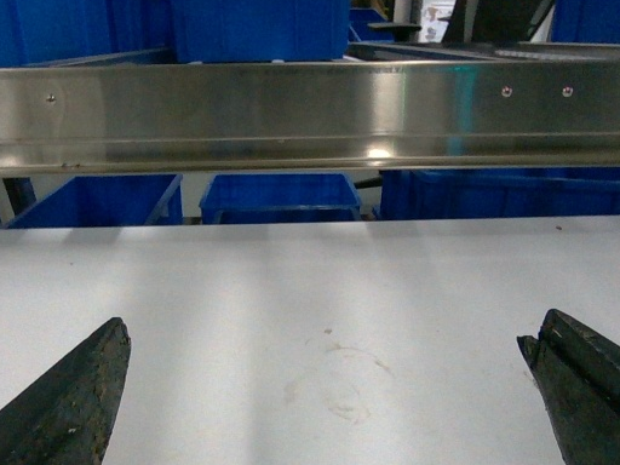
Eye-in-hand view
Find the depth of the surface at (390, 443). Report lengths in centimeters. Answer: 31.2 cm
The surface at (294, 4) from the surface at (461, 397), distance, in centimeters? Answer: 74.2 cm
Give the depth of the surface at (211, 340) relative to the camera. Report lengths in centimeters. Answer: 38.8 cm
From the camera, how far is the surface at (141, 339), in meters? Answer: 0.388 m
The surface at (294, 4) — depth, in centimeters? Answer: 85.8 cm
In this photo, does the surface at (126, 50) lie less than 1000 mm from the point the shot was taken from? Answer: Yes
